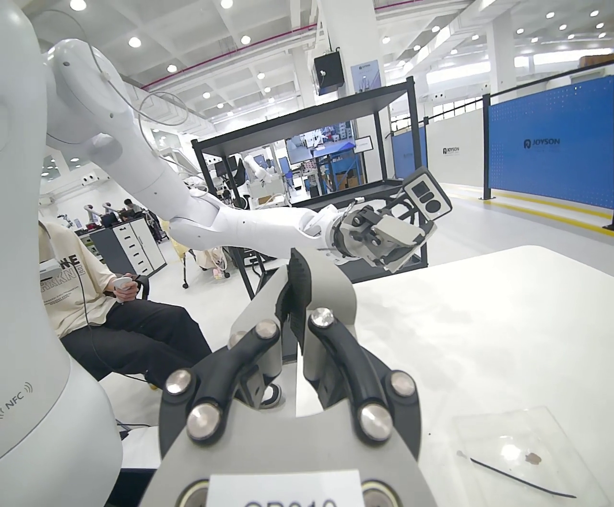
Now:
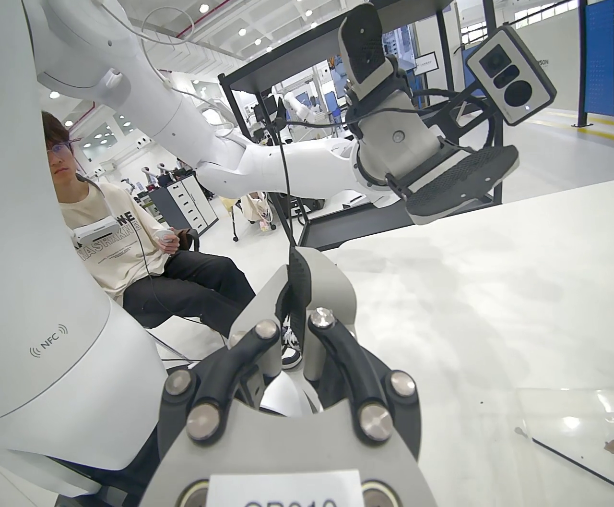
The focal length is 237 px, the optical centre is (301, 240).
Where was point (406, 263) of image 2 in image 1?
[361, 314]
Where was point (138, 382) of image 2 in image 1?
[93, 447]
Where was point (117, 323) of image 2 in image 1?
[77, 381]
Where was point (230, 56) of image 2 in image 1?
[193, 113]
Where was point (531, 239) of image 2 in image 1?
[456, 293]
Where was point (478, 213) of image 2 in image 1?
[412, 273]
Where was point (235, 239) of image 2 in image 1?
[185, 286]
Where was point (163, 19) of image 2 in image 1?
[130, 70]
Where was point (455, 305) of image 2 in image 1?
[403, 350]
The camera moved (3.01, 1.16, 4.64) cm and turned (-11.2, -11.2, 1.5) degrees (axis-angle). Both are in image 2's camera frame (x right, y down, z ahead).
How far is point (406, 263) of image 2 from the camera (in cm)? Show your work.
Match in image 1: (361, 314)
Lens distortion: small
Corrected for the turn = (361, 314) rotated by (11.2, 11.2, -1.5) degrees = (411, 267)
Parallax in x = 411 − 406 = 5 px, too small to triangulate
Estimated depth ≈ 38.9 cm
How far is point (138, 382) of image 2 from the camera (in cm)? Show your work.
Match in image 1: (93, 447)
Lens distortion: too large to triangulate
Estimated depth ≈ 32.1 cm
